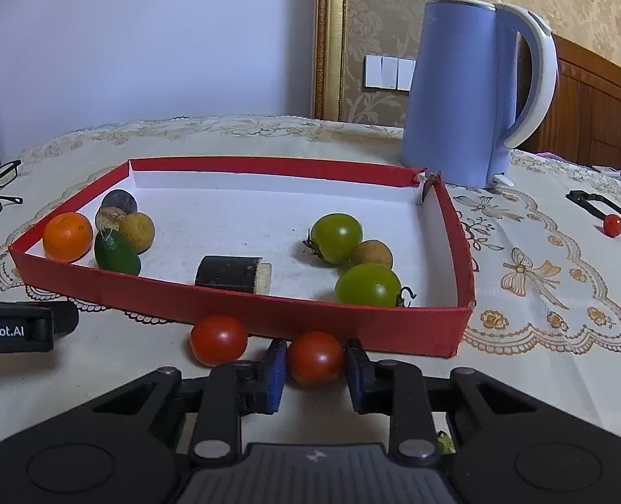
straight-line distance the blue kettle at column 468, row 93 to the red box at column 368, row 321 (m)	0.312
the blue kettle at column 468, row 93 camera distance (m)	0.333
nearer the camera, the red box at column 368, row 321 or the dark green fruit at column 117, row 252	red box
viewer distance to the small tomato at column 613, row 225 (m)	0.293
the point at column 138, row 114 camera depth (m)	0.922
